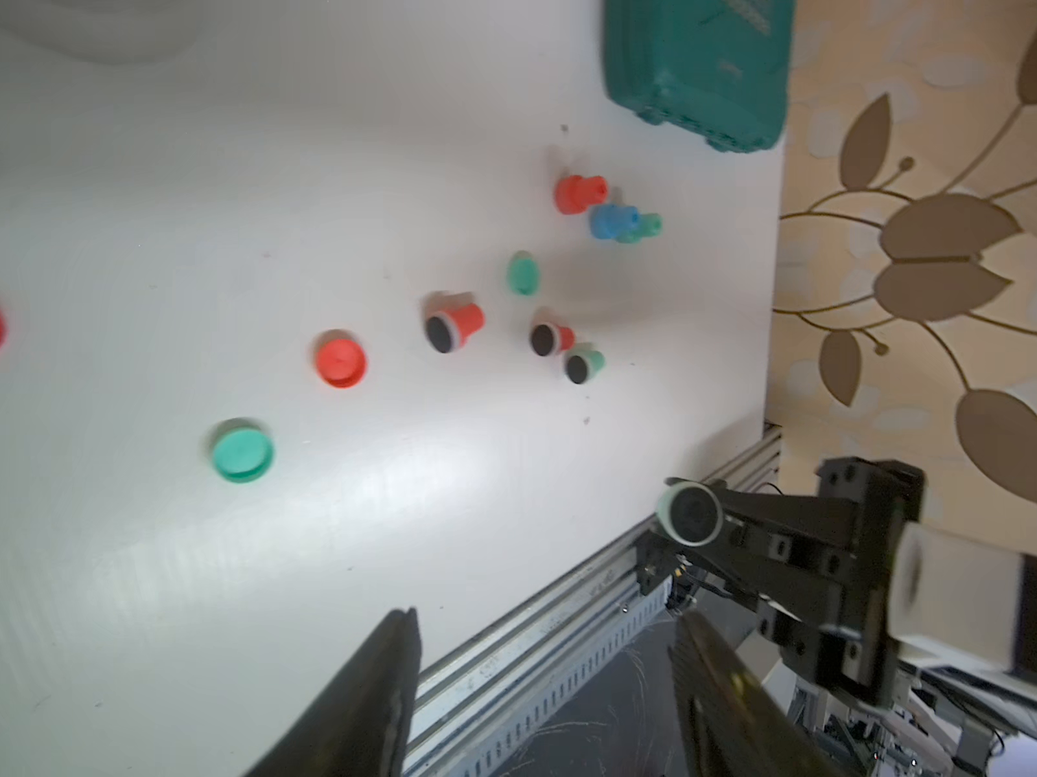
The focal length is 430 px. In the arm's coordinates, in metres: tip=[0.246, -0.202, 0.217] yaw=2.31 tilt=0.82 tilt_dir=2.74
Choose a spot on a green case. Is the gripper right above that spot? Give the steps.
Green case: pixel (698, 57)
Where the gripper would land: (292, 441)
Error right in the image ≈ 0.291 m
Error up in the image ≈ 0.251 m
Image right, in the arm's axes = (cos(yaw), sin(yaw)) = (cos(2.31), sin(2.31)) = (-0.674, 0.739)
Image up, in the arm's axes = (-sin(yaw), cos(yaw)) = (-0.739, -0.674)
Move = error right × image right + error up × image up = 0.291 × (-0.674, 0.739) + 0.251 × (-0.739, -0.674) = (-0.382, 0.046) m
Target = tip + move = (0.246, -0.202) + (-0.382, 0.046) = (-0.136, -0.156) m
Length of the move = √((-0.382)² + 0.046²) = 0.385 m
Lined up (within 0.02 m)? 0.385 ≥ 0.02, so no
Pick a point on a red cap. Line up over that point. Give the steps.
Red cap: pixel (339, 357)
Where the gripper would land: (292, 441)
Error right in the image ≈ 0.027 m
Error up in the image ≈ 0.042 m
Image right, in the arm's axes = (cos(yaw), sin(yaw)) = (cos(2.31), sin(2.31)) = (-0.674, 0.739)
Image up, in the arm's axes = (-sin(yaw), cos(yaw)) = (-0.739, -0.674)
Move = error right × image right + error up × image up = 0.027 × (-0.674, 0.739) + 0.042 × (-0.739, -0.674) = (-0.049, -0.008) m
Target = tip + move = (0.246, -0.202) + (-0.049, -0.008) = (0.197, -0.210) m
Length of the move = √((-0.049)² + (-0.008)²) = 0.050 m
Lined up before moving (within 0.02 m)? 0.050 ≥ 0.02, so no
